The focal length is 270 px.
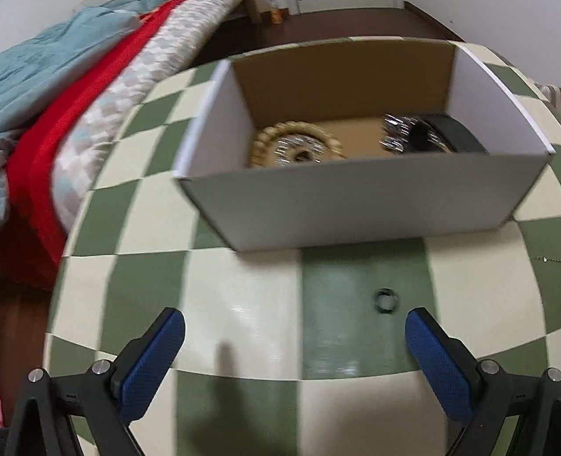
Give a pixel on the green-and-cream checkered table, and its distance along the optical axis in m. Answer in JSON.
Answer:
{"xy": [243, 297], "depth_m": 0.153}

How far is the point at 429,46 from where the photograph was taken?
142 mm

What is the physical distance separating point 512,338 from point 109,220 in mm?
320

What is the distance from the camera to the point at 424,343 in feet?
0.294

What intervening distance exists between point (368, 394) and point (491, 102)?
185mm

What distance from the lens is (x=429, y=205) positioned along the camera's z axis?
118mm

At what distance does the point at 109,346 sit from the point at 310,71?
0.249 meters

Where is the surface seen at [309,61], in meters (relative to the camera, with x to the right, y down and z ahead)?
(0.019, -0.120, 0.168)

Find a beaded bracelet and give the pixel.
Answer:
(265,140)

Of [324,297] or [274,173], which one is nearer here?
[274,173]

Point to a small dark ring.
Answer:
[384, 300]

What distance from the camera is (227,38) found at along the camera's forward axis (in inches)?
63.97

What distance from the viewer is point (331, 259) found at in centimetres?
15.3

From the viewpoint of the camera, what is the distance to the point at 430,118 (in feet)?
0.427

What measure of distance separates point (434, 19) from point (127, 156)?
1.956 meters

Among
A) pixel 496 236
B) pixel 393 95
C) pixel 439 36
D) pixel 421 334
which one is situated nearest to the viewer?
pixel 421 334

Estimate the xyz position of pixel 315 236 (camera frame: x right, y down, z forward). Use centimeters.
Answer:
(1.9, 0.5, 14.9)

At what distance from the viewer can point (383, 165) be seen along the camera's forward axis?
97 mm

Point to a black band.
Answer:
[455,132]

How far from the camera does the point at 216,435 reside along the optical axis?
11.4 cm

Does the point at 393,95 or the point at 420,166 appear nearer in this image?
the point at 420,166

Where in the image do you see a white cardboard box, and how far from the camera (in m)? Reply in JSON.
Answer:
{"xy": [362, 205], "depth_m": 0.120}
